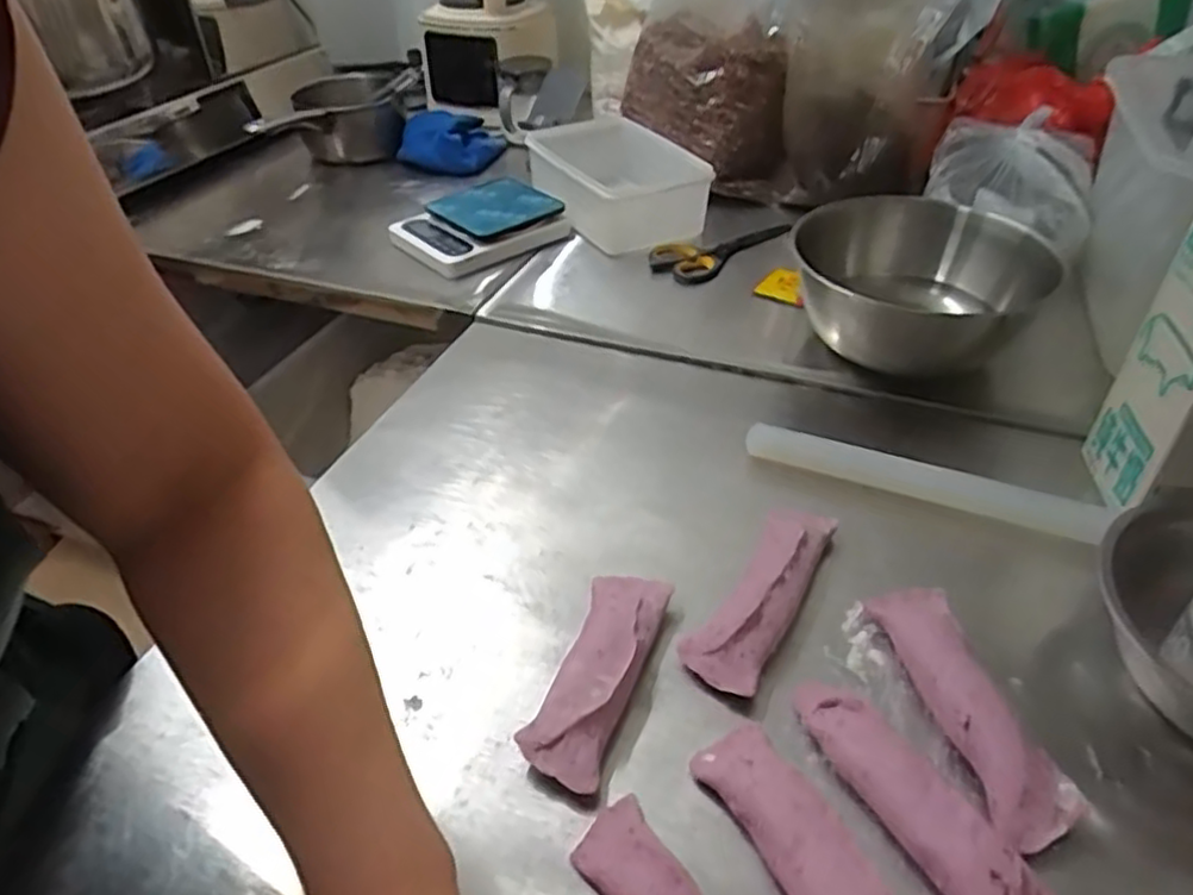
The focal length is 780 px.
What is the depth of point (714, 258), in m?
0.874
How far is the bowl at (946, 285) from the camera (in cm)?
69.0
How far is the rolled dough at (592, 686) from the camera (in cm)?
45.6
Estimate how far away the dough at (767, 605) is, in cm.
49.5
